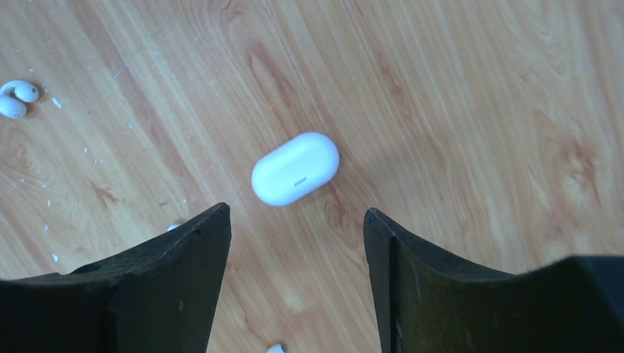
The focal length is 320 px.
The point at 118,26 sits 22 centimeters from the camera.
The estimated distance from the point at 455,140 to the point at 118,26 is 26 centimeters.
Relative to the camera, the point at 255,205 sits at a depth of 25 centimeters.
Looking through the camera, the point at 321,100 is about 23 centimeters away.
